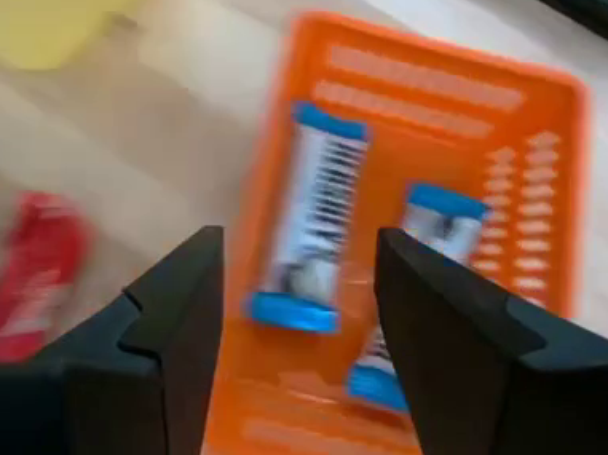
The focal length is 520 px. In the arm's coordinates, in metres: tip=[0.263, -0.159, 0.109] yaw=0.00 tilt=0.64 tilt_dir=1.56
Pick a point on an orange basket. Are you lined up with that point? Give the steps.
Orange basket: pixel (393, 149)
Where the gripper would land, going straight down: (286, 285)
Gap right in the image ≈ 0.049 m
Gap up in the image ≈ 0.060 m
Image right, in the arm's axes = (cos(yaw), sin(yaw)) = (cos(0.00), sin(0.00)) = (1.000, 0.000)
Image up, in the arm's axes = (-sin(yaw), cos(yaw)) = (0.000, 1.000)
Move = gap right · image right + gap up · image up = 0.049 · (1.000, 0.000) + 0.060 · (0.000, 1.000) = (0.049, 0.060) m
Goal = tip + move = (0.263, -0.159) + (0.049, 0.060) = (0.312, -0.099) m
Length of the move = √(0.049² + 0.060²) = 0.077 m
Lined up (within 0.02 m)? 0.077 ≥ 0.02, so no
